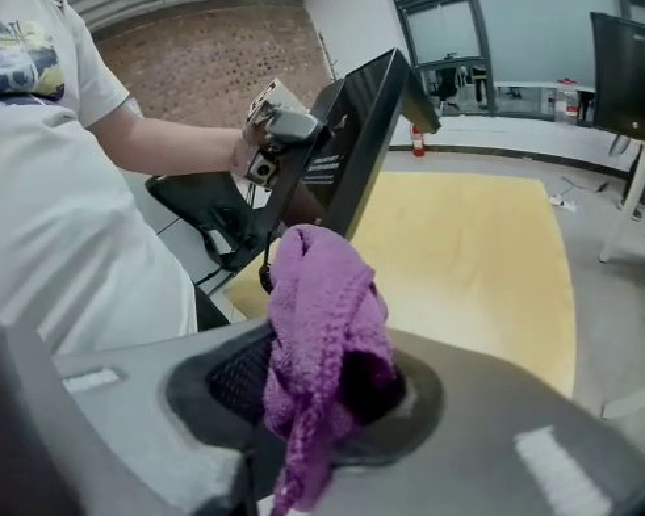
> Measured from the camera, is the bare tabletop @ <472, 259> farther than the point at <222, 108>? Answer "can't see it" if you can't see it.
Nope
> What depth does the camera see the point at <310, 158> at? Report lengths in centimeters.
16.9 cm
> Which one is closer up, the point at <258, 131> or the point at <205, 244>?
The point at <258, 131>
